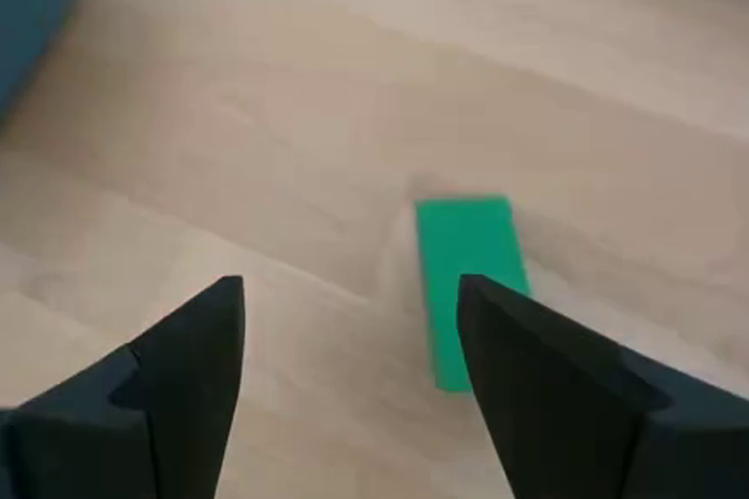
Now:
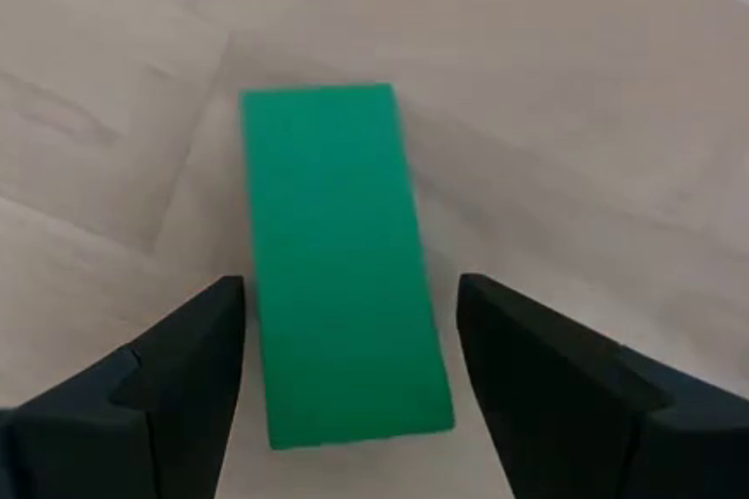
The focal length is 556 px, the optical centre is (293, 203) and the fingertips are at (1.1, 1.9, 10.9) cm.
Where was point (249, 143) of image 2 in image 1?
[420, 232]
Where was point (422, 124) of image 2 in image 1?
[531, 221]
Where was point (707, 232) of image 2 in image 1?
[743, 291]
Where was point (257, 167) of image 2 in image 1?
[431, 243]
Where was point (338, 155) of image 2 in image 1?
[479, 236]
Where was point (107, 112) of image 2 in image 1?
[342, 214]
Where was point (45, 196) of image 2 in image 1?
[308, 262]
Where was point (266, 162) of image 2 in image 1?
[436, 240]
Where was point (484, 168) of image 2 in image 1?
[577, 248]
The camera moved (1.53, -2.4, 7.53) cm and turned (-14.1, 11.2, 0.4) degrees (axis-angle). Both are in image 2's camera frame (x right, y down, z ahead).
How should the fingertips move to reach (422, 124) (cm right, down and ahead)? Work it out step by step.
Same point in image 1: (531, 221)
Lens distortion: small
Corrected for the turn = (531, 221) rotated by (14.1, -11.2, -0.4) degrees = (414, 84)
Parallax in y = 84 − 124 = -40 px
Pixels from centre = 84 − 203 = -119 px
Depth = (focal length × move down − pixels from centre × move ahead) ÷ parallax = (556 × (-2.4) − (-119) × 7.53) ÷ (-40) = (-1334.4 − (-896.07)) ÷ (-40) = -438.33 ÷ (-40) = 11.0 cm
Right of the camera = (x − centre x) × depth ÷ focal length = (422 − 293) × 11.0 ÷ 556 = 2.6 cm
Down from the camera = (y − centre y) × depth ÷ focal length = (124 − 203) × 11.0 ÷ 556 = -1.6 cm
From the fingertips = (right, down, depth) − fingertips = (2.6, -1.6, 11.0) − (1.1, 1.9, 10.9) = (1.5, -3.5, 0.1) cm
Between the fingers? no
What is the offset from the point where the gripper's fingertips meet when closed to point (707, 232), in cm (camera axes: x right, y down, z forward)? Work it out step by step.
Same point in image 1: (743, 291)
Lens distortion: small
Corrected for the turn = (743, 291) rotated by (14.1, -11.2, -0.4) degrees = (584, 148)
Parallax in x = 584 − 707 = -123 px
Pixels from centre = 584 − 293 = 291 px
Depth = (focal length × move right − pixels from centre × move ahead) ÷ parallax = (556 × 1.53 − 291 × 7.53) ÷ (-123) = (850.68 − 2191.23) ÷ (-123) = -1340.55 ÷ (-123) = 10.9 cm
Right of the camera = (x − centre x) × depth ÷ focal length = (707 − 293) × 10.9 ÷ 556 = 8.1 cm
Down from the camera = (y − centre y) × depth ÷ focal length = (232 − 203) × 10.9 ÷ 556 = 0.6 cm
From the fingertips = (right, down, depth) − fingertips = (8.1, 0.6, 10.9) − (1.1, 1.9, 10.9) = (7.0, -1.3, 0.0) cm
Between the fingers? no
